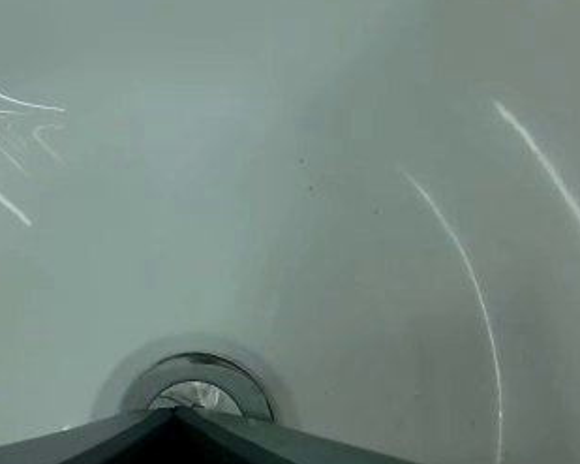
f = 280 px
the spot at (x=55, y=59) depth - 7 in
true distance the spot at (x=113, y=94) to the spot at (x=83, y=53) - 2 in
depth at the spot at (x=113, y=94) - 7 in
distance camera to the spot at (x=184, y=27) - 6 in
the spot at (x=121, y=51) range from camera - 7 in
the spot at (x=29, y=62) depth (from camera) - 7 in
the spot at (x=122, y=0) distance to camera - 6 in
